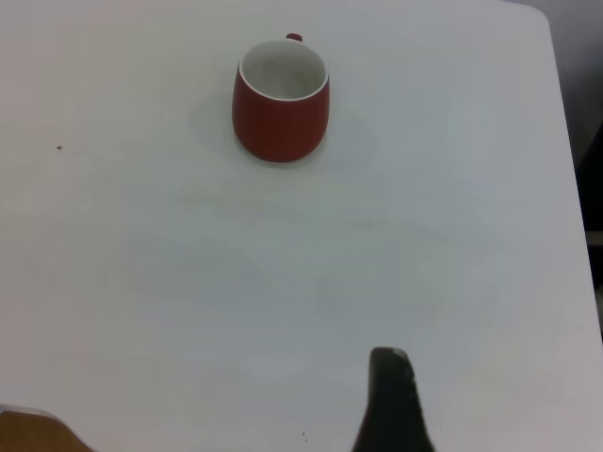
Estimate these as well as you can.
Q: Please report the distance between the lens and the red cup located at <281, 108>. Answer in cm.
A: 50.8 centimeters
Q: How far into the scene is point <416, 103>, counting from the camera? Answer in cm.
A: 62.4 centimeters
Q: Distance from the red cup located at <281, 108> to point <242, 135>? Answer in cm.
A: 6.5 centimeters
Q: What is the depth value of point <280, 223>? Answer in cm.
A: 53.6 centimeters
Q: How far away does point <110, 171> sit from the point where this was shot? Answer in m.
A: 0.551 meters
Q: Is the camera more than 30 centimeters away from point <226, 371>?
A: yes
